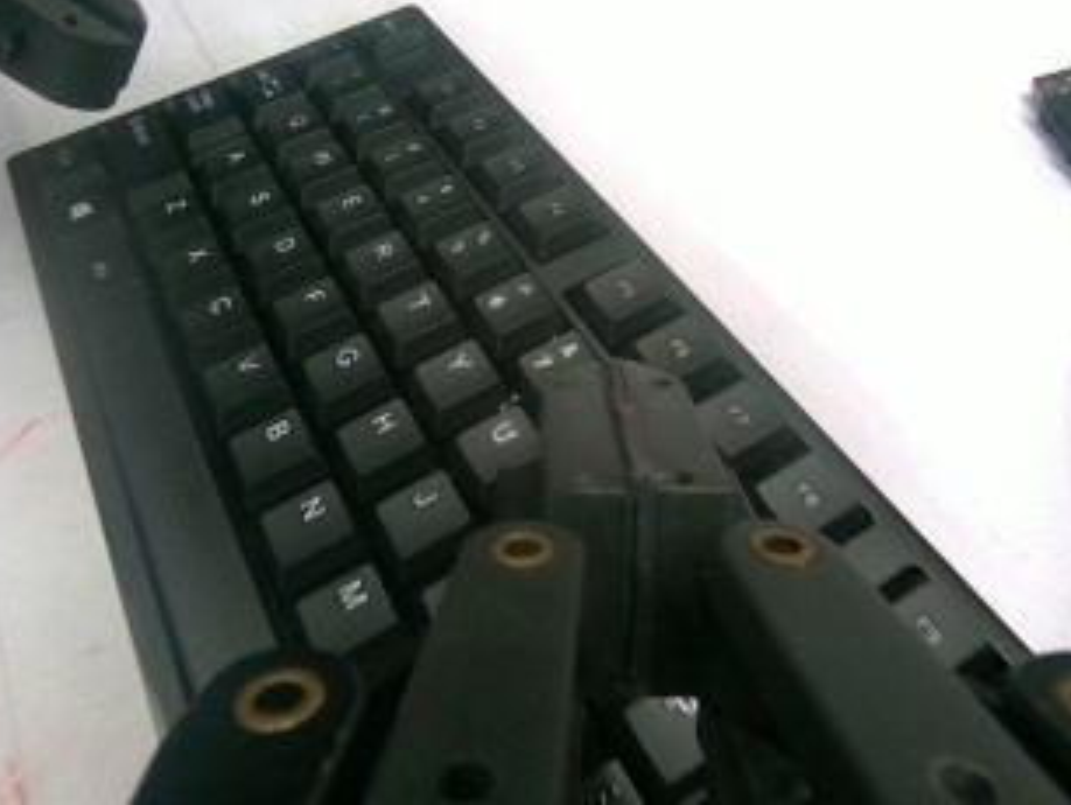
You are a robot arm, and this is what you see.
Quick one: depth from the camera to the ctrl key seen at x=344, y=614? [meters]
Around 0.128 meters.

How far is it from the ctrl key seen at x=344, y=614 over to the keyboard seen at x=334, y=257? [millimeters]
It's about 86 millimeters.

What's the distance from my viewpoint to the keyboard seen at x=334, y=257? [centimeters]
Looks like 17.8 centimeters.

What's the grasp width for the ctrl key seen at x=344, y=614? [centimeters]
Probably around 1.5 centimeters.

